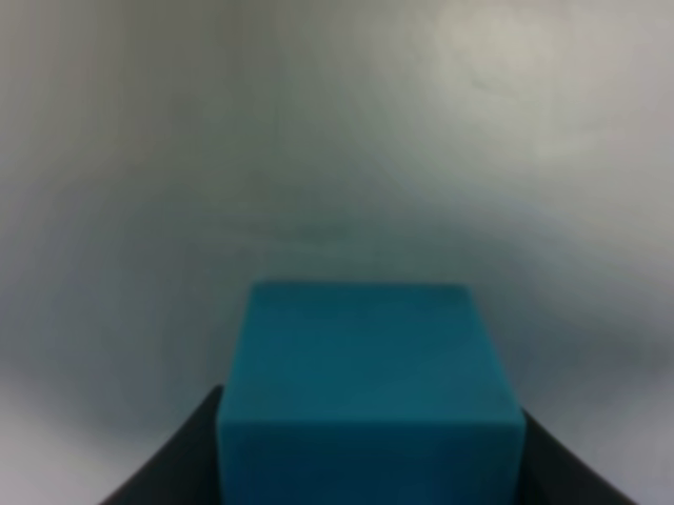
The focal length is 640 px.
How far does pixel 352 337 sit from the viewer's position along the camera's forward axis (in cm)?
10.3

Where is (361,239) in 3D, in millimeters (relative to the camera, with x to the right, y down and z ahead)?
(3, -3, 112)

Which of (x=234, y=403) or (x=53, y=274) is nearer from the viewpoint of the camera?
(x=234, y=403)

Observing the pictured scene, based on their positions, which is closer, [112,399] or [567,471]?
[567,471]

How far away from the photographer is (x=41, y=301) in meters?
0.116

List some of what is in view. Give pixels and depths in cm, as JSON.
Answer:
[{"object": "blue cube", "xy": [370, 389], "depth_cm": 9.3}]

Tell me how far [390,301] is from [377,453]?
30mm

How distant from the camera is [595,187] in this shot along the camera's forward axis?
10.8 centimetres

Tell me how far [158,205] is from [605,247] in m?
0.078

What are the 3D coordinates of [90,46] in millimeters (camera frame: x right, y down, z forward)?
(-39, -32, 98)

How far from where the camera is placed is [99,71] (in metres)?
0.100

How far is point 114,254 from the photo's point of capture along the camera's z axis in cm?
11.2

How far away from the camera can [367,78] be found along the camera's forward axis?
0.330 feet

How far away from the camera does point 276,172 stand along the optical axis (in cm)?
10.6

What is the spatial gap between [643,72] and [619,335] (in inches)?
1.89

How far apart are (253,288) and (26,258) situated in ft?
0.129

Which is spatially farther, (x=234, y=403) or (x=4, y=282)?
(x=4, y=282)

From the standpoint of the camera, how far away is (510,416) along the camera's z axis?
0.091 m
